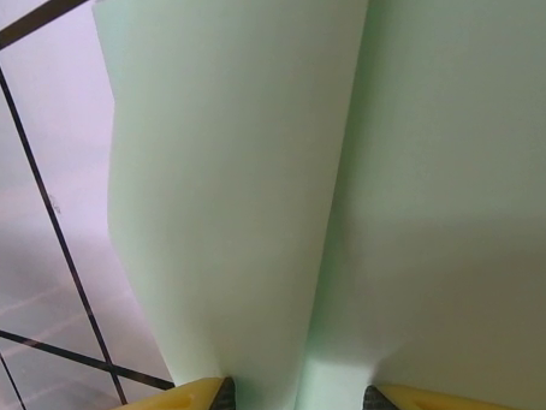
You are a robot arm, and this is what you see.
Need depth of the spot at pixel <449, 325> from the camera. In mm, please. ~73 mm.
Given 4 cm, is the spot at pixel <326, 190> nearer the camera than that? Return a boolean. False
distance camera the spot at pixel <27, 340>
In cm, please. ~19.2 cm.
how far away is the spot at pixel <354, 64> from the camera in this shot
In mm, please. ~69 mm.
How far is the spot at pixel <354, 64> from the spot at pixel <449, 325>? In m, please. ~0.043 m.
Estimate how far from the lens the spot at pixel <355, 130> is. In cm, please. ~7.2 cm.
